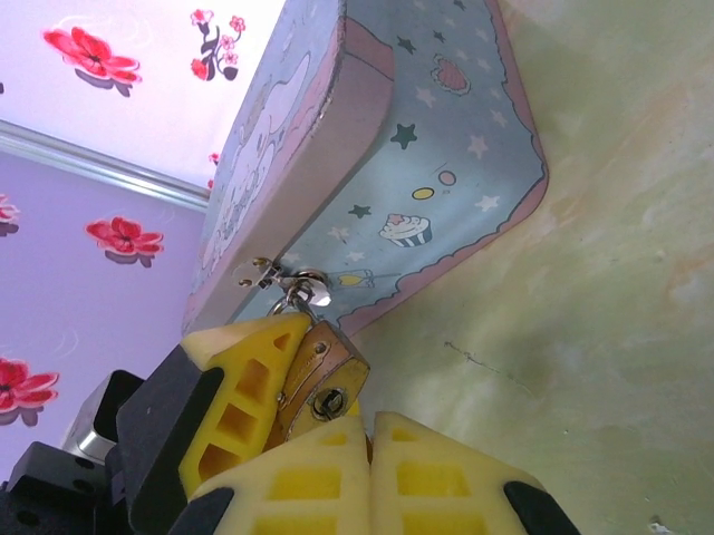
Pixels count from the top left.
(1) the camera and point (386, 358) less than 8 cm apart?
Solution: no
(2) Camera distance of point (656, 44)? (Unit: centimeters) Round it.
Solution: 11 cm
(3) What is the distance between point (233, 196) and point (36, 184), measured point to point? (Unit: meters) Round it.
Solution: 0.71 m
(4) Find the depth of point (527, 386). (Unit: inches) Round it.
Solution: 5 in
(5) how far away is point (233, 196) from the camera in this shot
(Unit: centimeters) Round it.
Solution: 19 cm
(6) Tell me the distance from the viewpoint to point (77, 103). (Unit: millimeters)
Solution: 659 mm
